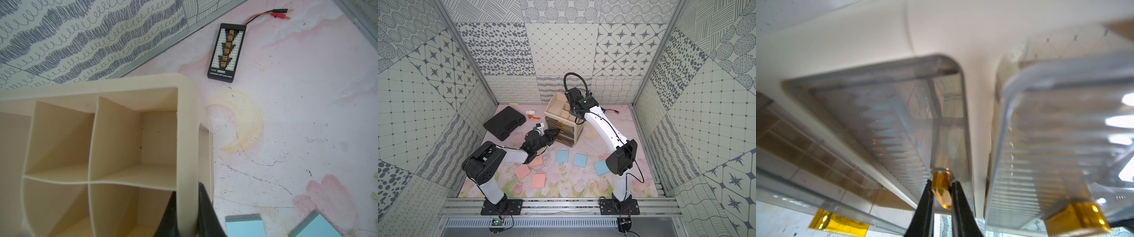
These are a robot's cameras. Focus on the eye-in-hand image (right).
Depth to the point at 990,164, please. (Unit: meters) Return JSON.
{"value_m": 0.085}

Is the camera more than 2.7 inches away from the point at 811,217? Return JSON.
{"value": true}

